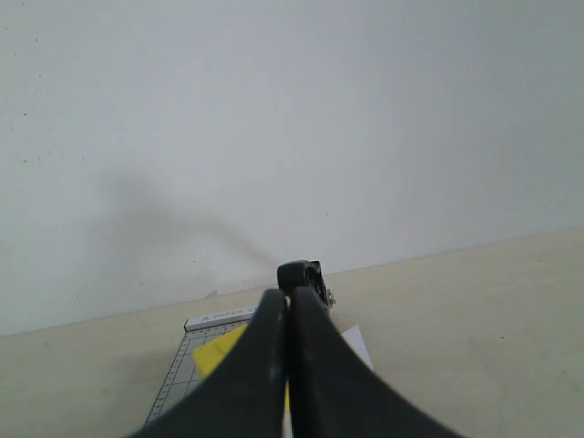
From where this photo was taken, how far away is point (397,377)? The depth is 18.2 inches.
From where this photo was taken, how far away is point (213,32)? The depth is 24.4 inches.
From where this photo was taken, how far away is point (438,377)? The depth is 17.6 inches.
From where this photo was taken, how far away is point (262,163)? The depth is 26.4 inches.
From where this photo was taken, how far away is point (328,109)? The depth is 25.1 inches.
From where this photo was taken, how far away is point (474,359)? The depth is 18.1 inches.
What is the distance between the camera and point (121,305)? 30.1 inches, roughly.
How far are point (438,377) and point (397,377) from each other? approx 1.6 inches
